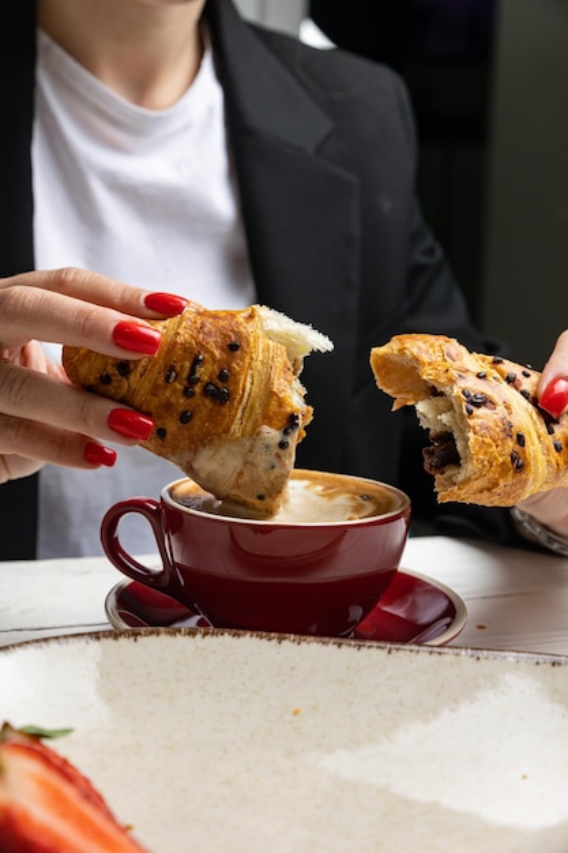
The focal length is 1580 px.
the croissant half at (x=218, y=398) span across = 7.4 centimetres
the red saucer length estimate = 15.4 centimetres
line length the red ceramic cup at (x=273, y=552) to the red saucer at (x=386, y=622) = 8.1 centimetres
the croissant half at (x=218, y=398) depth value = 64.1 centimetres
